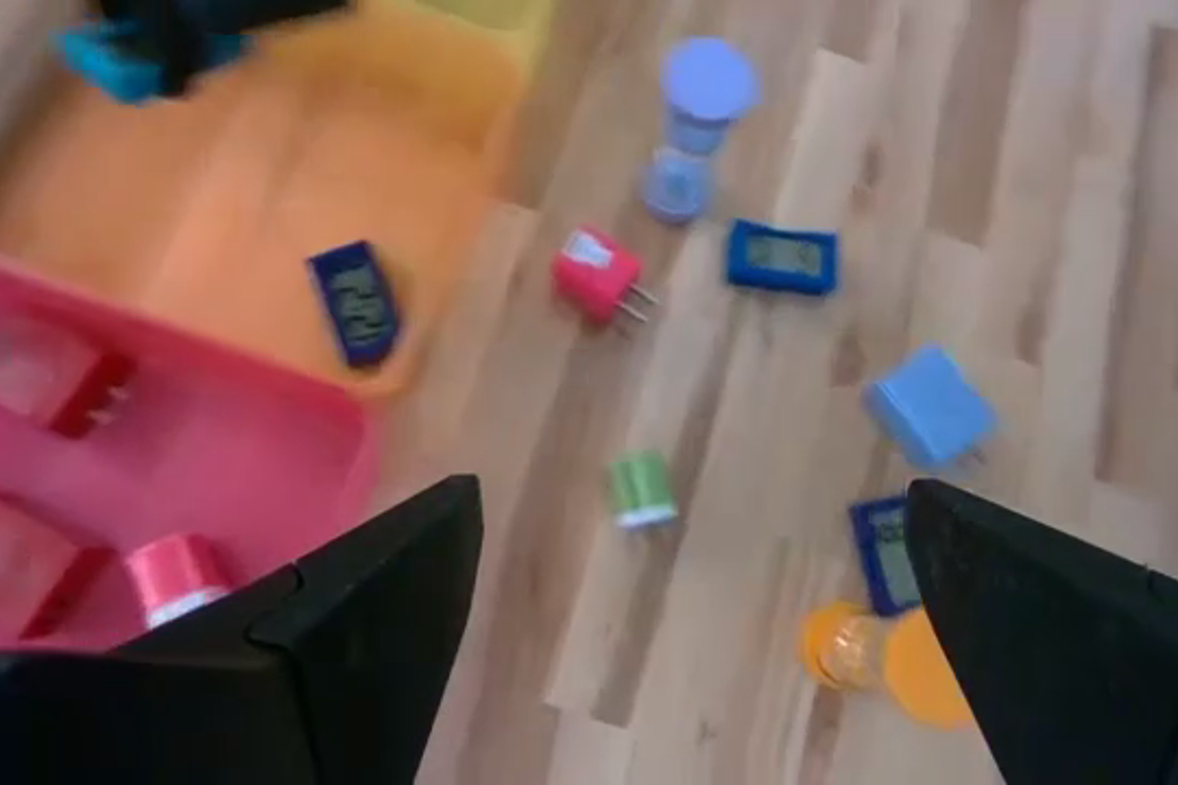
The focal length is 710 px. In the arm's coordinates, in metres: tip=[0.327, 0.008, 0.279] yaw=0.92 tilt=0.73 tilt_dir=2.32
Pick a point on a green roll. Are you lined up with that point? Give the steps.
Green roll: pixel (640, 489)
Where the gripper would land, going straight down: (575, 624)
Error right in the image ~ 0.027 m
Error up in the image ~ 0.062 m
Image right, in the arm's axes = (cos(yaw), sin(yaw)) = (cos(0.92), sin(0.92)) = (0.606, 0.796)
Image up, in the arm's axes = (-sin(yaw), cos(yaw)) = (-0.796, 0.606)
Move = error right * image right + error up * image up = 0.027 * (0.606, 0.796) + 0.062 * (-0.796, 0.606) = (-0.033, 0.059) m
Goal = tip + move = (0.327, 0.008) + (-0.033, 0.059) = (0.294, 0.067) m
Distance to move = sqrt((-0.033)**2 + 0.059**2) = 0.068 m
Lined up (within 0.02 m)? 0.068 >= 0.02, so no
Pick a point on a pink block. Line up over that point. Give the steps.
Pink block: pixel (596, 278)
Where the gripper would land, going straight down: (575, 624)
Error right in the image ~ 0.003 m
Error up in the image ~ 0.168 m
Image right, in the arm's axes = (cos(yaw), sin(yaw)) = (cos(0.92), sin(0.92)) = (0.606, 0.796)
Image up, in the arm's axes = (-sin(yaw), cos(yaw)) = (-0.796, 0.606)
Move = error right * image right + error up * image up = 0.003 * (0.606, 0.796) + 0.168 * (-0.796, 0.606) = (-0.132, 0.104) m
Goal = tip + move = (0.327, 0.008) + (-0.132, 0.104) = (0.195, 0.112) m
Distance to move = sqrt((-0.132)**2 + 0.104**2) = 0.168 m
Lined up to begin with (within 0.02 m)? 0.168 >= 0.02, so no
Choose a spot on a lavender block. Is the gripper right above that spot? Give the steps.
Lavender block: pixel (930, 408)
Where the gripper would land, going straight down: (575, 624)
Error right in the image ~ 0.183 m
Error up in the image ~ 0.108 m
Image right, in the arm's axes = (cos(yaw), sin(yaw)) = (cos(0.92), sin(0.92)) = (0.606, 0.796)
Image up, in the arm's axes = (-sin(yaw), cos(yaw)) = (-0.796, 0.606)
Move = error right * image right + error up * image up = 0.183 * (0.606, 0.796) + 0.108 * (-0.796, 0.606) = (0.025, 0.211) m
Goal = tip + move = (0.327, 0.008) + (0.025, 0.211) = (0.352, 0.219) m
Distance to move = sqrt(0.025**2 + 0.211**2) = 0.212 m
Lined up (within 0.02 m)? 0.212 >= 0.02, so no
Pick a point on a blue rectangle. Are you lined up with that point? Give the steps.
Blue rectangle: pixel (784, 258)
Where the gripper would land, going straight down: (575, 624)
Error right in the image ~ 0.111 m
Error up in the image ~ 0.199 m
Image right, in the arm's axes = (cos(yaw), sin(yaw)) = (cos(0.92), sin(0.92)) = (0.606, 0.796)
Image up, in the arm's axes = (-sin(yaw), cos(yaw)) = (-0.796, 0.606)
Move = error right * image right + error up * image up = 0.111 * (0.606, 0.796) + 0.199 * (-0.796, 0.606) = (-0.091, 0.209) m
Goal = tip + move = (0.327, 0.008) + (-0.091, 0.209) = (0.236, 0.217) m
Distance to move = sqrt((-0.091)**2 + 0.209**2) = 0.228 m
Lined up (within 0.02 m)? 0.228 >= 0.02, so no
